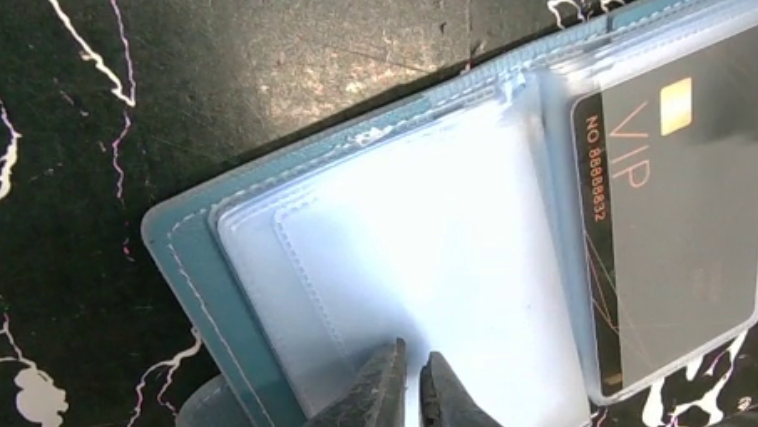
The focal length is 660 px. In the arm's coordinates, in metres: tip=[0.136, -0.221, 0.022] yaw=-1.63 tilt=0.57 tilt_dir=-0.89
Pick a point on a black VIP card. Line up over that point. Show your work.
Black VIP card: pixel (673, 139)
Where the gripper would land: (395, 343)
Error right in the picture ≈ 0.066 m
Error up in the picture ≈ 0.044 m
Picture right, in the arm's axes = (cos(yaw), sin(yaw)) = (cos(-1.63), sin(-1.63)) = (-0.059, -0.998)
Picture up, in the arm's axes = (-sin(yaw), cos(yaw)) = (0.998, -0.059)
Move = error right × picture right + error up × picture up = 0.066 × (-0.059, -0.998) + 0.044 × (0.998, -0.059) = (0.040, -0.068) m
Target = tip + move = (0.136, -0.221) + (0.040, -0.068) = (0.176, -0.289) m
Distance to move = √(0.040² + (-0.068)²) = 0.079 m
Lined up to begin with (within 0.02 m)? 0.079 ≥ 0.02, so no
